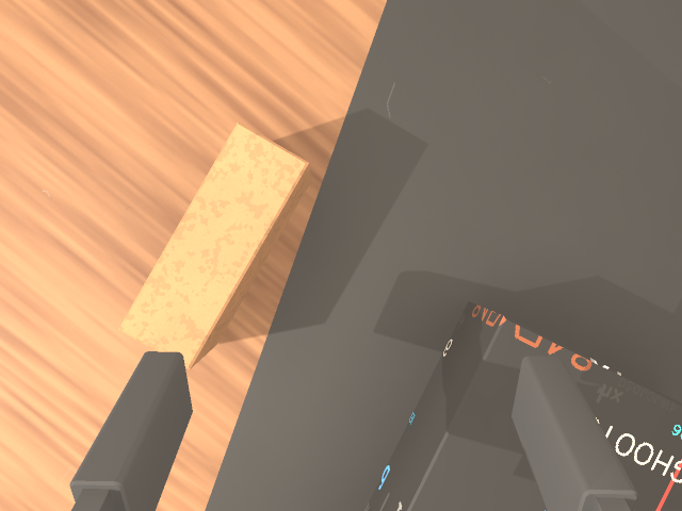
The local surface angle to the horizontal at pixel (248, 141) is 0°.
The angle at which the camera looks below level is 88°.
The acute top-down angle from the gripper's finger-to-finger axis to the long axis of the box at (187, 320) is 60°.
